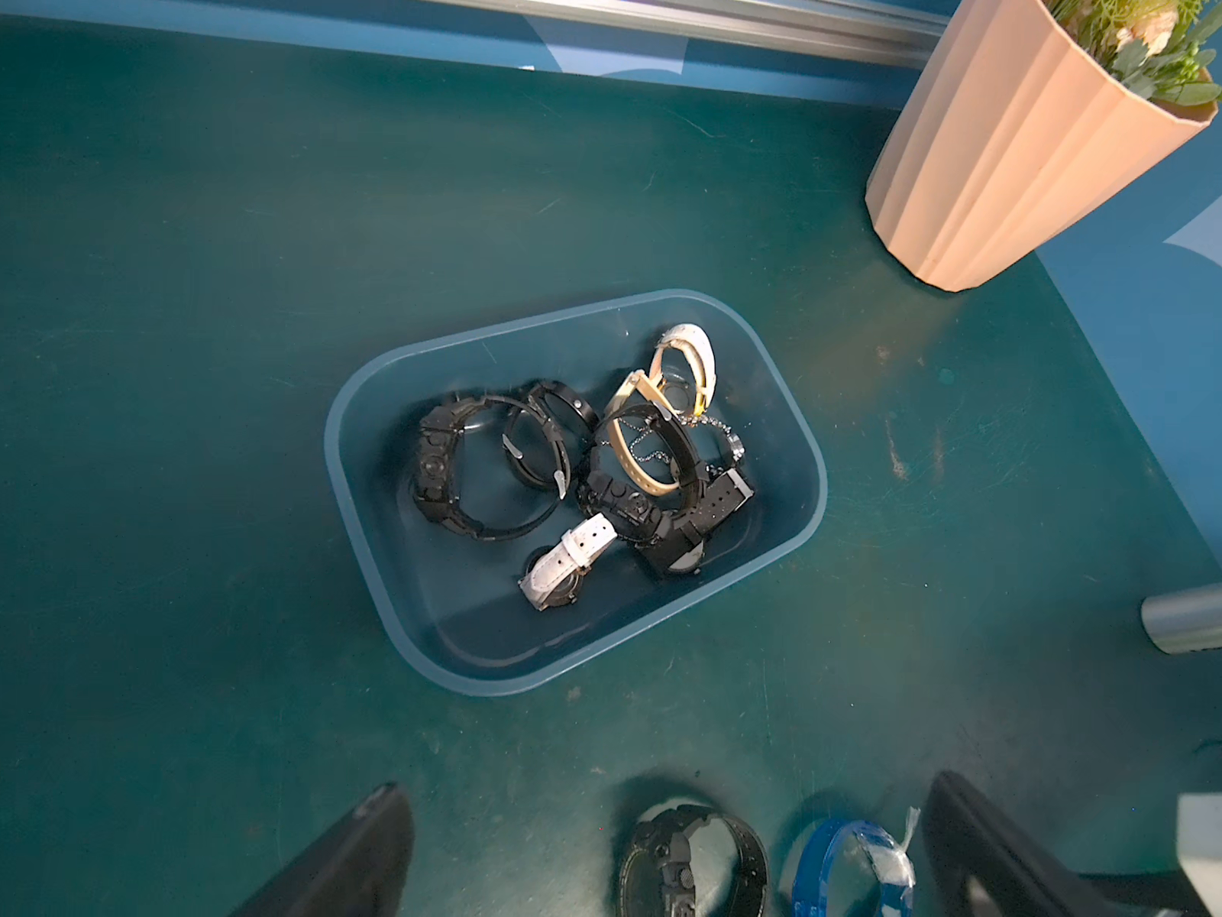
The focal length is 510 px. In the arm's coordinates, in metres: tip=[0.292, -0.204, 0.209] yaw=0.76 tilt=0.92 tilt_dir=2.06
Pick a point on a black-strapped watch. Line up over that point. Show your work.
Black-strapped watch: at (663, 835)
Spot straight below the gripper: (543, 738)
Offset right in the image ≈ 0.056 m
Offset up in the image ≈ -0.038 m
Image right, in the arm's axes = (cos(yaw), sin(yaw)) = (cos(0.76), sin(0.76)) = (0.725, 0.689)
Image up, in the arm's axes = (-sin(yaw), cos(yaw)) = (-0.689, 0.725)
Move = offset right × image right + offset up × image up = 0.056 × (0.725, 0.689) + (-0.038) × (-0.689, 0.725) = (0.067, 0.011) m
Target = tip + move = (0.292, -0.204) + (0.067, 0.011) = (0.359, -0.193) m
Length of the move = √(0.067² + 0.011²) = 0.068 m
Lined up before moving (within 0.02 m)? 0.068 ≥ 0.02, so no
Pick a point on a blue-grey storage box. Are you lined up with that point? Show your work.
Blue-grey storage box: at (459, 619)
Spot straight below the gripper: (543, 738)
Offset right in the image ≈ -0.049 m
Offset up in the image ≈ 0.053 m
Image right, in the arm's axes = (cos(yaw), sin(yaw)) = (cos(0.76), sin(0.76)) = (0.725, 0.689)
Image up, in the arm's axes = (-sin(yaw), cos(yaw)) = (-0.689, 0.725)
Move = offset right × image right + offset up × image up = -0.049 × (0.725, 0.689) + 0.053 × (-0.689, 0.725) = (-0.072, 0.005) m
Target = tip + move = (0.292, -0.204) + (-0.072, 0.005) = (0.220, -0.199) m
Length of the move = √((-0.072)² + 0.005²) = 0.072 m
Lined up (within 0.02 m)? 0.072 ≥ 0.02, so no
